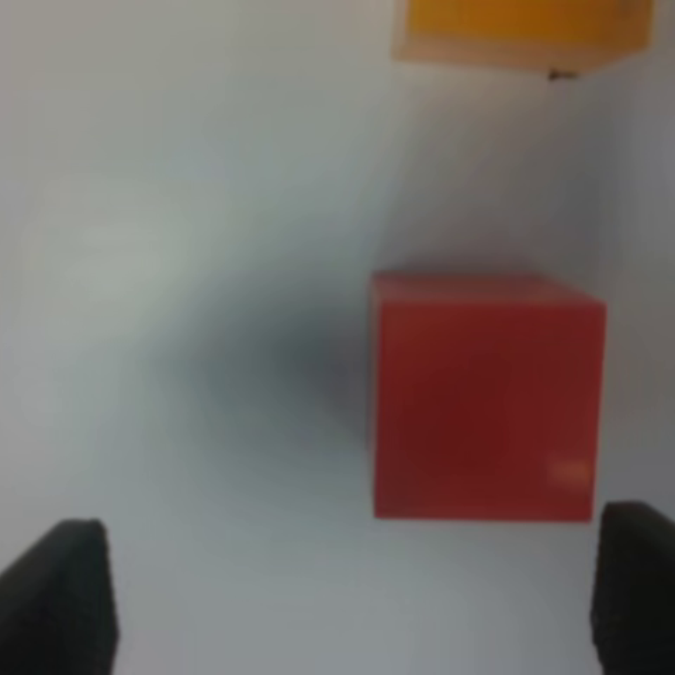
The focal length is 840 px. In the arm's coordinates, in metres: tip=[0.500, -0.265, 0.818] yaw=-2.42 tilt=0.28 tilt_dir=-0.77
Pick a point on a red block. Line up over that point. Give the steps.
Red block: at (487, 398)
Spot straight below the gripper: (339, 449)
Error right in the picture ≈ 0.024 m
Error up in the picture ≈ 0.019 m
Picture right, in the arm's axes = (cos(yaw), sin(yaw)) = (cos(-2.42), sin(-2.42)) = (-0.751, -0.661)
Picture up, in the arm's axes = (-sin(yaw), cos(yaw)) = (0.661, -0.751)
Move = error right × picture right + error up × picture up = 0.024 × (-0.751, -0.661) + 0.019 × (0.661, -0.751) = (-0.005, -0.030) m
Target = tip + move = (0.500, -0.265) + (-0.005, -0.030) = (0.495, -0.295) m
Length of the move = √((-0.005)² + (-0.030)²) = 0.030 m
Already lined up (within 0.02 m)? 0.030 ≥ 0.02, so no
